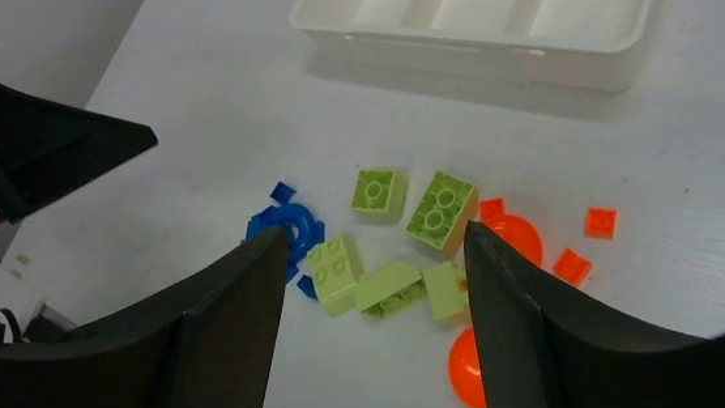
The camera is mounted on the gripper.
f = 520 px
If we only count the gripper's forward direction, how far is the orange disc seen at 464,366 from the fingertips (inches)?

0.8 inches.

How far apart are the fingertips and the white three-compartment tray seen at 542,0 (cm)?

29.7 centimetres.

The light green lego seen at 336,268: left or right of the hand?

Left.

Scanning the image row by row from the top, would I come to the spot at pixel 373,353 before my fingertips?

No.

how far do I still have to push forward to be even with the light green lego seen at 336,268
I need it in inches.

3.8 inches.

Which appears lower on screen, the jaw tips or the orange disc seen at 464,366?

The orange disc seen at 464,366.

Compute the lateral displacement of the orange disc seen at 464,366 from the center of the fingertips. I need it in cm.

4.6 centimetres to the right.

